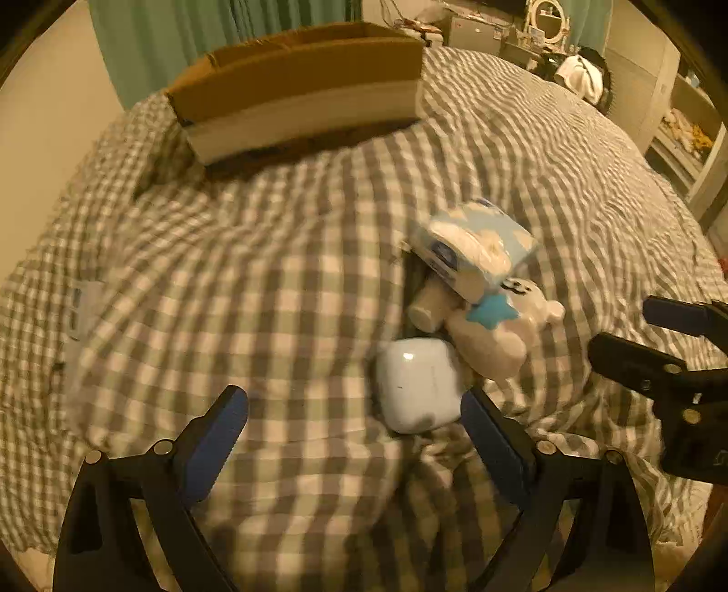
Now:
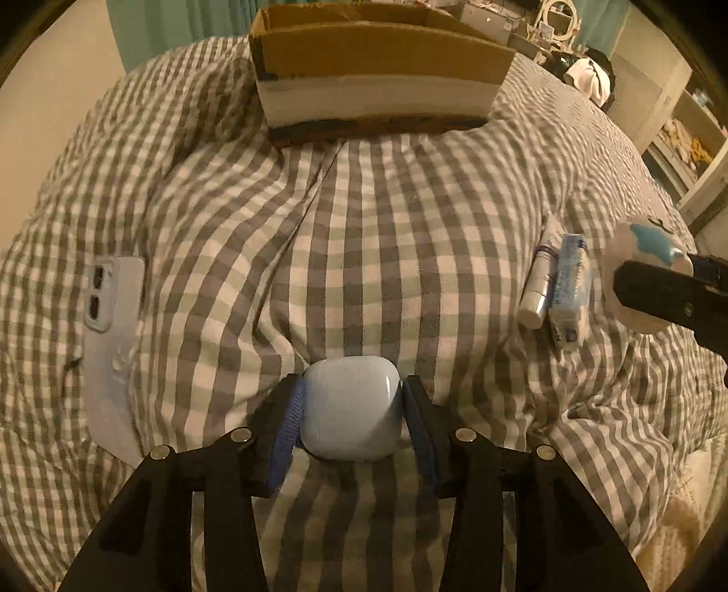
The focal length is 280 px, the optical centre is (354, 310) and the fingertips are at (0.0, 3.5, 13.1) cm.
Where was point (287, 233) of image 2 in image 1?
[195, 260]
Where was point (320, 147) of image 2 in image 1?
[249, 176]
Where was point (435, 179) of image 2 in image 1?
[326, 192]
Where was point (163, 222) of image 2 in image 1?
[113, 255]
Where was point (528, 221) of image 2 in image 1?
[428, 215]
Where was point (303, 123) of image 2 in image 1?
[227, 158]
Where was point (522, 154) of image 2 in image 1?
[441, 147]
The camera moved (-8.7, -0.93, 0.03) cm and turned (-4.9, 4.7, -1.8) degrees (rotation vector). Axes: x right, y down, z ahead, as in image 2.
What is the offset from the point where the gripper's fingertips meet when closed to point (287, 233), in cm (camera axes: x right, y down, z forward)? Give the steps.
Same point in image 1: (195, 260)
Lens distortion: too large to triangulate
Depth by eye ≈ 15.0 cm
Right of the camera ≈ -3.8 cm
Down from the camera ≈ -4.3 cm
Offset = (right, down, depth) - fingertips = (-3.8, -4.3, 15.0) - (0.0, 3.5, 13.1) = (-3.8, -7.8, 1.9) cm
Would closing now pinch that exact spot? no
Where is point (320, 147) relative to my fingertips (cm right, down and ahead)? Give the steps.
Same point in image 1: (249, 176)
Lens distortion: too large to triangulate
Depth by eye ≈ 20.6 cm
Right of the camera ≈ -2.9 cm
Down from the camera ≈ -13.8 cm
Offset = (right, down, depth) - fingertips = (-2.9, -13.8, 20.6) - (0.0, 3.5, 13.1) = (-2.9, -17.3, 7.5) cm
Would closing now pinch that exact spot? no
